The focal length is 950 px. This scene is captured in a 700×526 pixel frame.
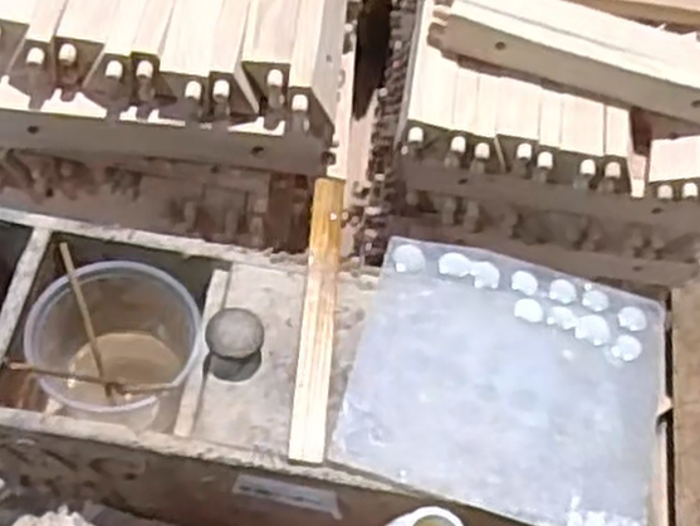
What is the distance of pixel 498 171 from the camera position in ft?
2.557

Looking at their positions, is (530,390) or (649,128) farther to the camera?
(649,128)

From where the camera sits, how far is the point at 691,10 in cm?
84.2

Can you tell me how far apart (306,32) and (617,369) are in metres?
0.324

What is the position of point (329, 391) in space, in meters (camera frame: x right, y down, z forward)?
(-0.013, 0.083, 0.611)

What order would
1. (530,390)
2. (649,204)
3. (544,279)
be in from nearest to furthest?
(530,390) < (544,279) < (649,204)

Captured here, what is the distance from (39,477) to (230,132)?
0.275m

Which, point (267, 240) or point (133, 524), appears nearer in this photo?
point (133, 524)

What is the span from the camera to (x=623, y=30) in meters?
0.768

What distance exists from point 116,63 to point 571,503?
42.0 centimetres

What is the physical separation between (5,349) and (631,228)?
1.687ft

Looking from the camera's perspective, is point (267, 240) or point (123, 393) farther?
point (267, 240)

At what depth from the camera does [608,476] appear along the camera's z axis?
1.987 ft

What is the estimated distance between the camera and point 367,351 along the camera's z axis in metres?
0.622

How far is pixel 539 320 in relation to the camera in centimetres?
66.4

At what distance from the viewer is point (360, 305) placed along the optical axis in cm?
65.5

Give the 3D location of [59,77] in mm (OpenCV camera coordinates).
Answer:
(-206, -132, 669)

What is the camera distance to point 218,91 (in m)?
0.664

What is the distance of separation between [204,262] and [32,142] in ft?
0.514

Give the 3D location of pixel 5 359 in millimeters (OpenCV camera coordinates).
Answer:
(-219, 61, 599)

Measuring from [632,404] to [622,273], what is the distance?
0.254 m

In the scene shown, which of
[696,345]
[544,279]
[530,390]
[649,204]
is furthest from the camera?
[696,345]

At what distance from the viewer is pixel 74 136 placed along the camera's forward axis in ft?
2.279
